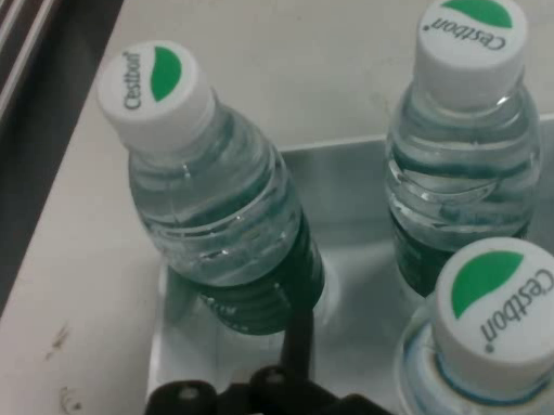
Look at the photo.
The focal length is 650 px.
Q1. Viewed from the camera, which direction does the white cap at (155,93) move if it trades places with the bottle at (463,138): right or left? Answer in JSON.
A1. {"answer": "right"}

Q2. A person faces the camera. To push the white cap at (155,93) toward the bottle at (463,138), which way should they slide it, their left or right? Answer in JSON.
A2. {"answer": "left"}

